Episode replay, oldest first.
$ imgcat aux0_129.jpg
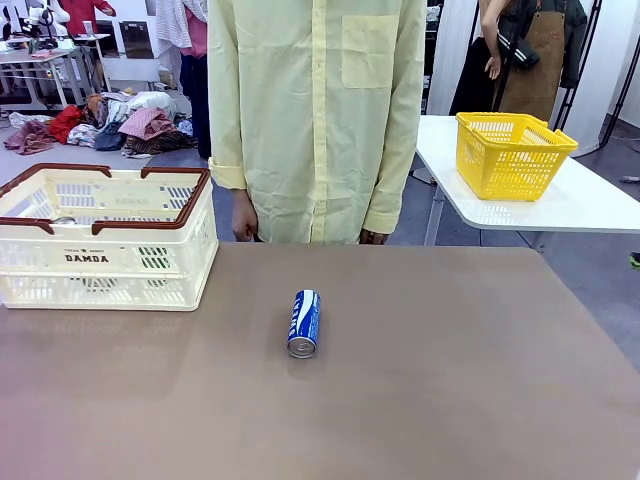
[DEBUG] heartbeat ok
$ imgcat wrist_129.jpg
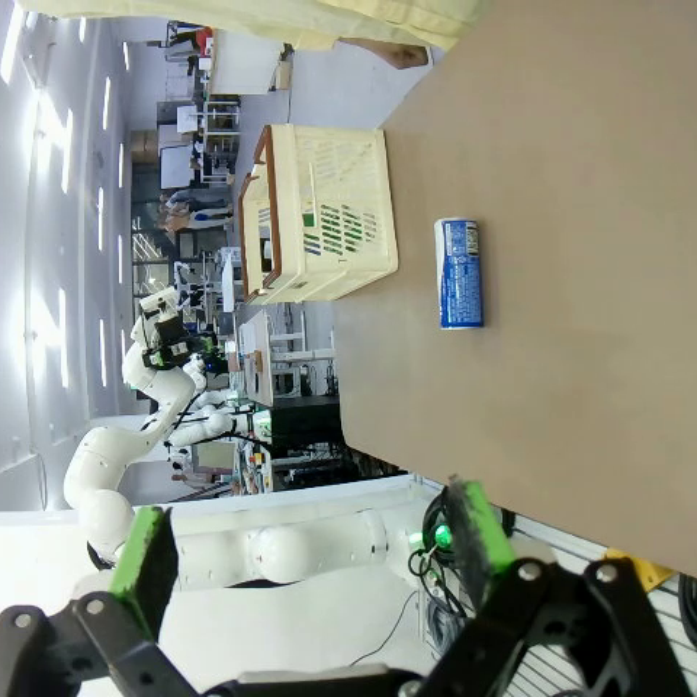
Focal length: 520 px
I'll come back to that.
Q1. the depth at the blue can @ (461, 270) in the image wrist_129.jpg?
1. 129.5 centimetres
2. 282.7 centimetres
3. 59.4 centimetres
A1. 3

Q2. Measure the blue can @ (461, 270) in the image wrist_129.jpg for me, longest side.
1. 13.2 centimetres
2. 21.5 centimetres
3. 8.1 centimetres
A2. 1

